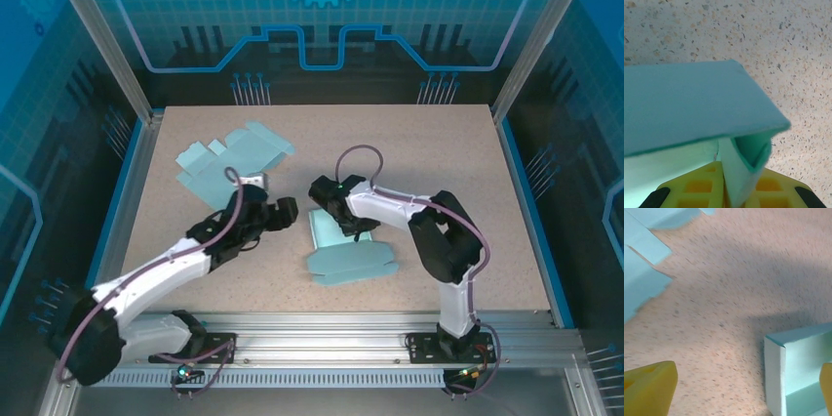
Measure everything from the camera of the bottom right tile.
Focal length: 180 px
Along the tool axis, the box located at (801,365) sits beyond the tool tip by 124 millimetres.
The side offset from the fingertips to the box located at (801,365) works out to 77 millimetres right.
